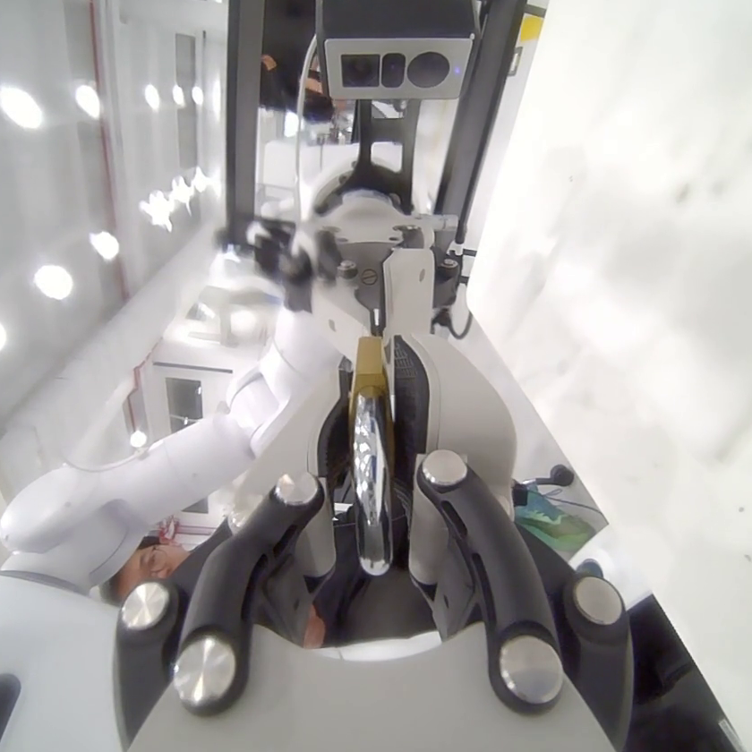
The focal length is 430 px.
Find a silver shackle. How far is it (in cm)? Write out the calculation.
Position in the image: (369, 470)
Edge pixels: (370, 395), (373, 575)
Apparent span = sqrt((373 - 370)^2 + (575 - 395)^2) = 180 px
Real span ≈ 4.4 cm
Distance = focal length * real span / apparent span = 430 * 4.4 / 180 = 10.5 cm
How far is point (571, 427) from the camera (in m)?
0.339
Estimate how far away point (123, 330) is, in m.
5.202
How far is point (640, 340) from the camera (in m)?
0.272
